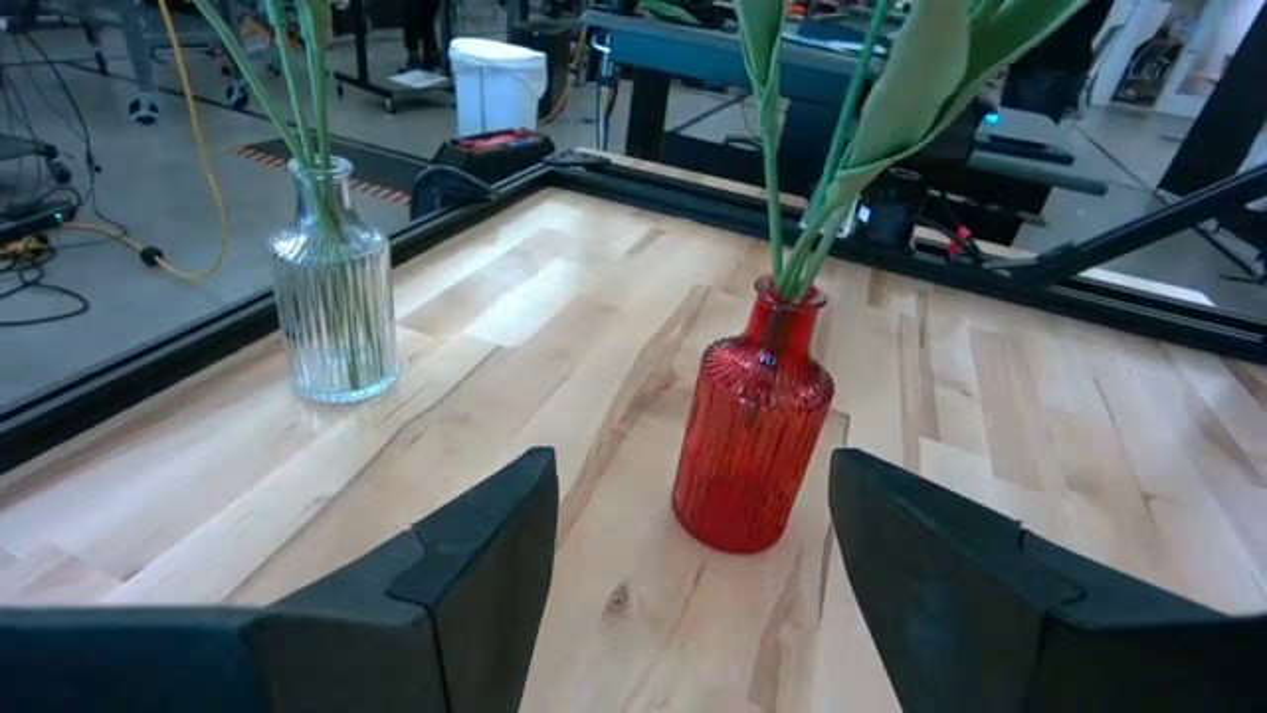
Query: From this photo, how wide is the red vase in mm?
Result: 55
